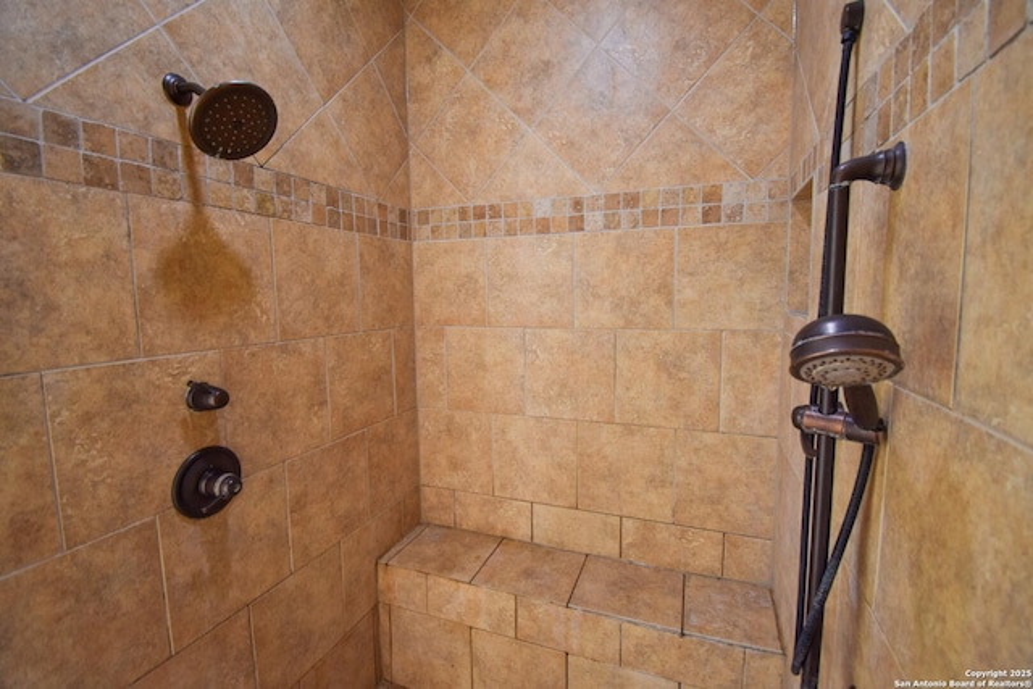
What depth would a depth sensor at the camera report for the shower hose at [833, 562]? Answer: approximately 65.0 centimeters
What depth would a depth sensor at the camera report for the hose holder bracket at [832, 428]? Answer: approximately 65.8 centimeters
What depth would a depth sensor at the camera report for the beige tile at [930, 250]? Answer: approximately 53.3 centimeters
What depth would a depth sensor at the camera report for the large format tile at [123, 439]? Answer: approximately 80.9 centimeters
What depth would a depth sensor at the camera report for the spot at pixel [2, 83]? Answer: approximately 67.8 centimeters
